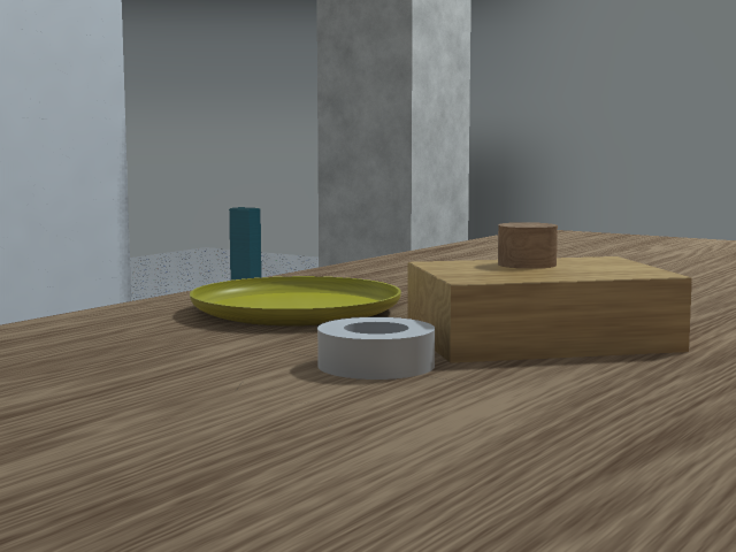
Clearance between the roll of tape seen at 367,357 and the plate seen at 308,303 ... 7 cm
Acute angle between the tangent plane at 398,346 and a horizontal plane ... 90 degrees
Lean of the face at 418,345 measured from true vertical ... 0 degrees
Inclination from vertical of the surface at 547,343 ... 0 degrees
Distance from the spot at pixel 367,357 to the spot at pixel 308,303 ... 20 cm
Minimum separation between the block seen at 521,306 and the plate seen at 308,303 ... 2 cm
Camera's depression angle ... 8 degrees
